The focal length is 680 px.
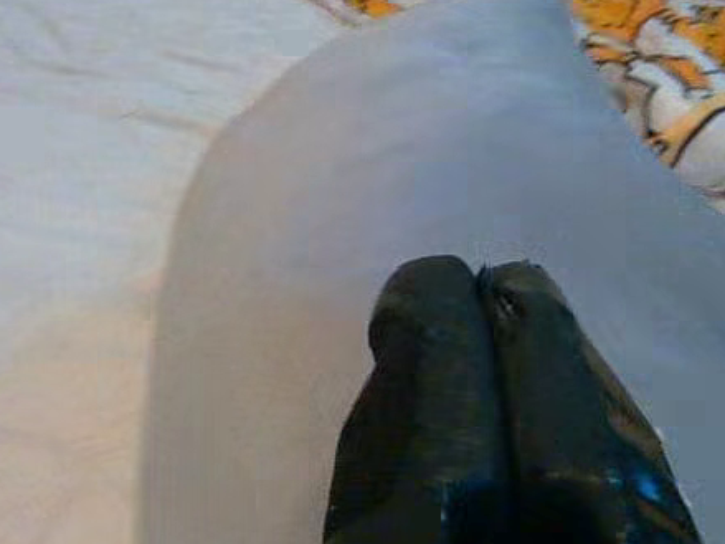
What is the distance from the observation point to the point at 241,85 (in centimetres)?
65.8

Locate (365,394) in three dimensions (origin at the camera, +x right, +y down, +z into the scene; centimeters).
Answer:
(0.0, 1.3, 7.3)

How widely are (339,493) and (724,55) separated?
0.912 metres

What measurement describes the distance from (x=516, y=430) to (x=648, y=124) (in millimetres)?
636

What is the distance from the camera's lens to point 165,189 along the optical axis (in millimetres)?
511

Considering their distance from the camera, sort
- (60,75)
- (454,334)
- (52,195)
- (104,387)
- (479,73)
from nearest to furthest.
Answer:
(454,334) → (479,73) → (104,387) → (52,195) → (60,75)

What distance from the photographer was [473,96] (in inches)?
10.17

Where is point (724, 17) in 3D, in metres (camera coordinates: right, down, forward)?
(0.522, -0.367, 0.919)

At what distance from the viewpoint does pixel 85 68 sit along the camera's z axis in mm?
655

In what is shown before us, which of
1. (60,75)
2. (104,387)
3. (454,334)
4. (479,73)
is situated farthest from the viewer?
(60,75)

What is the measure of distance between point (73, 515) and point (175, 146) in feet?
1.065

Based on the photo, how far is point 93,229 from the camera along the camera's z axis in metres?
0.469

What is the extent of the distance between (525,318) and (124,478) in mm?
299

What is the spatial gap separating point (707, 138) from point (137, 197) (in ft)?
1.546

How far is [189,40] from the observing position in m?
0.723

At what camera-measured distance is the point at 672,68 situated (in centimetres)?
75.0

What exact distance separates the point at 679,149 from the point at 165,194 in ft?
1.406

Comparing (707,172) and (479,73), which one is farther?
(707,172)

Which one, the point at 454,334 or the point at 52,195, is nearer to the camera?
the point at 454,334

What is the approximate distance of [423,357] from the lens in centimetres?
6.9

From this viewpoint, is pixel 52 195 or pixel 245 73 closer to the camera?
pixel 52 195

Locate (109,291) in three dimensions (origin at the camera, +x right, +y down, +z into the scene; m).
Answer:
(-0.151, 0.012, 0.422)

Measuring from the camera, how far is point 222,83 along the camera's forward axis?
657mm
